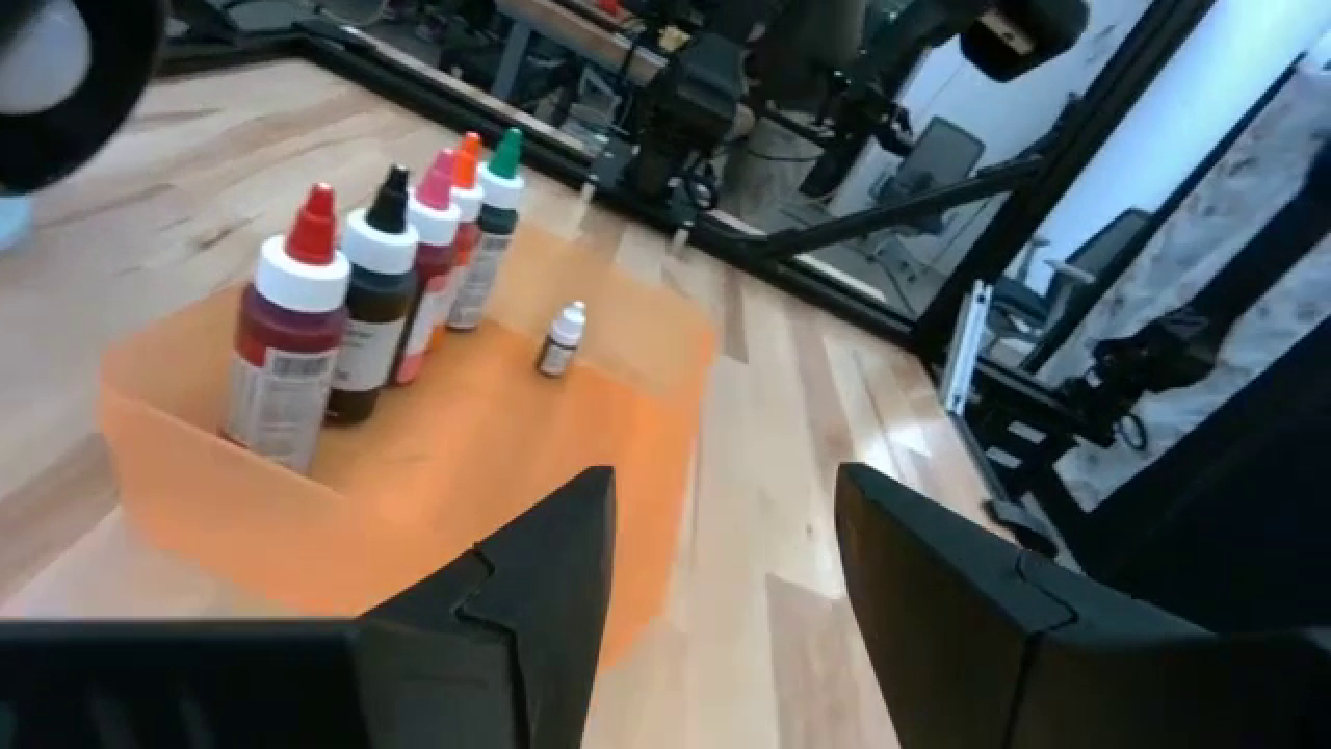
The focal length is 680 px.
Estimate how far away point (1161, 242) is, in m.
2.65
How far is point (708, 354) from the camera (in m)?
0.40
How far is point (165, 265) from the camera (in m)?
0.34
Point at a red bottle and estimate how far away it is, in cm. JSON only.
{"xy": [294, 302], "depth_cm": 22.3}
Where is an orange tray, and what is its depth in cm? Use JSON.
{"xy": [473, 440], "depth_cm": 34.3}
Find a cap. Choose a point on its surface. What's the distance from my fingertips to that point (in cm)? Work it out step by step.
Where the fingertips would meet: at (732, 498), depth ≈ 11.0 cm
Cap: at (502, 179), depth ≈ 36.5 cm
Forward = object depth - fingertip depth = 36.5 - 11.0 = 25.5 cm
Right of the fingertips ≈ -10.1 cm
Down from the fingertips ≈ -12.8 cm
Straight-line distance = √(forward² + right² + down²) = √(25.5² + (-10.1)² + (-12.8)²) = 30.3 cm
